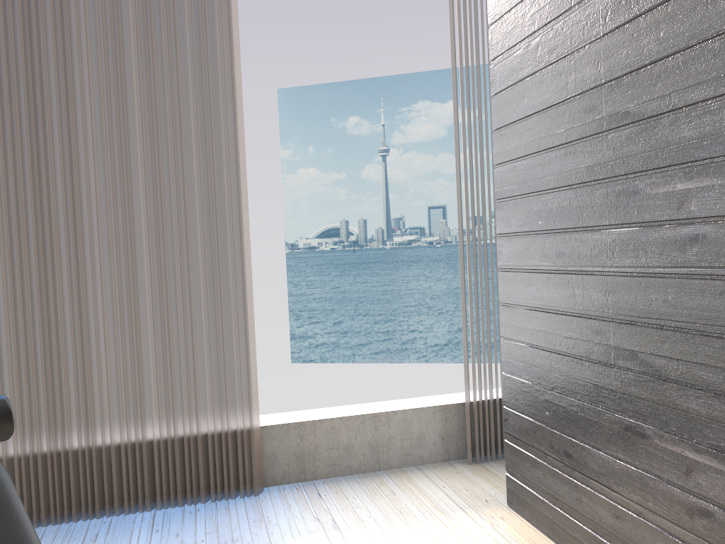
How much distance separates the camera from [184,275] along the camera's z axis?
2.47 meters

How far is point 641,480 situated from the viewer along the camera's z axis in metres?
1.62

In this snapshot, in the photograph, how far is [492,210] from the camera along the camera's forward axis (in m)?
30.9

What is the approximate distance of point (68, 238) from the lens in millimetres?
2358

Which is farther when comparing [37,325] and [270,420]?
[270,420]

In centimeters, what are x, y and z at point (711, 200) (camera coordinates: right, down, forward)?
(75, -15, 135)

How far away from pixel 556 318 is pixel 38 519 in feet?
6.63

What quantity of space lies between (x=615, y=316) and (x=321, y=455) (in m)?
1.49

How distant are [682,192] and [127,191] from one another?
1910 millimetres

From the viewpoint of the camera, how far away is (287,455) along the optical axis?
2.67 metres

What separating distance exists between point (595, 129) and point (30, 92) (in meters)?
1.97

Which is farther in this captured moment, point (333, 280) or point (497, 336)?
point (333, 280)

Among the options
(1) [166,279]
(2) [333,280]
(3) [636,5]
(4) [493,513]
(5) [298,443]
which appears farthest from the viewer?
(2) [333,280]

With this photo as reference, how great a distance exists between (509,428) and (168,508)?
1361mm

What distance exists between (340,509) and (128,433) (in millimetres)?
867

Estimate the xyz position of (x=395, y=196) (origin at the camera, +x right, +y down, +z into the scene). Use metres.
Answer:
(1.68, -3.85, 32.07)

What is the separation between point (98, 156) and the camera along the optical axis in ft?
7.83

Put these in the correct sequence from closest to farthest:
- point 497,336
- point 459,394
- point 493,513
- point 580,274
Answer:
1. point 580,274
2. point 493,513
3. point 459,394
4. point 497,336

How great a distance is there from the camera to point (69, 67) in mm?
2346

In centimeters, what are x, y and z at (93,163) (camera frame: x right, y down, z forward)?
(-103, -41, 240)

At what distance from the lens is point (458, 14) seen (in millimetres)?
2750

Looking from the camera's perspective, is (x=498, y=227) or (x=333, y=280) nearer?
(x=498, y=227)

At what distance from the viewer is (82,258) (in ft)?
7.77
